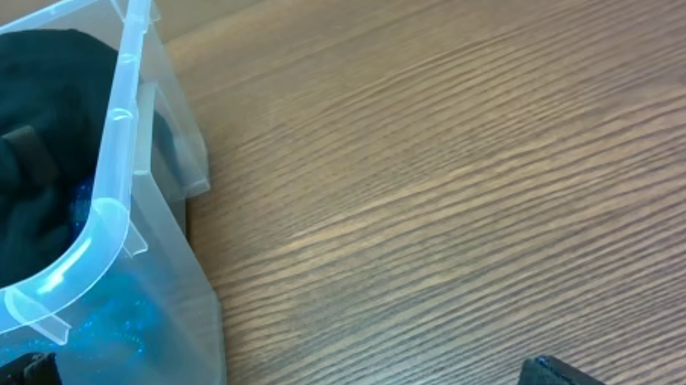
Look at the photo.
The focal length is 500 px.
the point at (613, 253) depth (from camera)	26 centimeters
range to the point at (367, 110)	38 centimeters
the point at (628, 19) observed depth	39 centimeters
extra depth of the point at (548, 23) over the point at (98, 378)	22 centimeters
the point at (609, 349) vs the point at (215, 63) nearer	the point at (609, 349)
